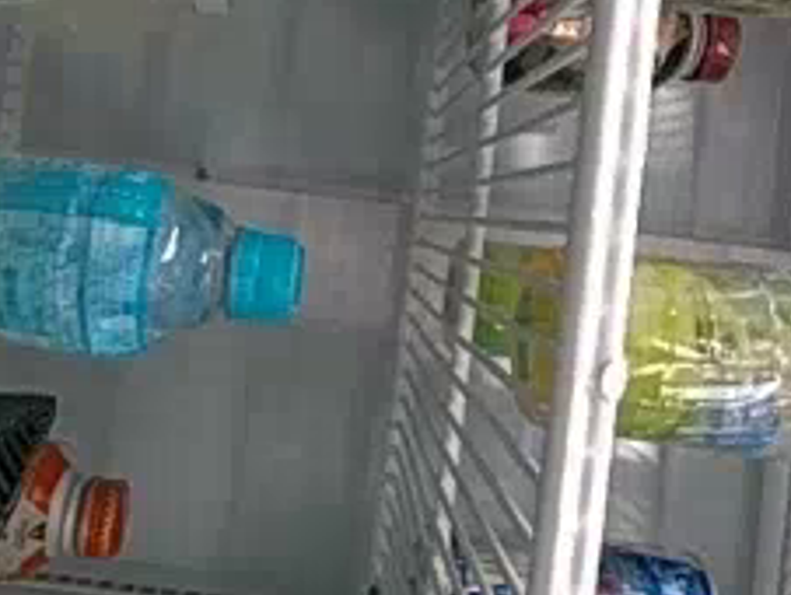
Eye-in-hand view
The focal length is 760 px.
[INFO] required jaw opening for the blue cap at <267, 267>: 24 mm.
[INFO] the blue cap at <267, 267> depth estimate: 250 mm.
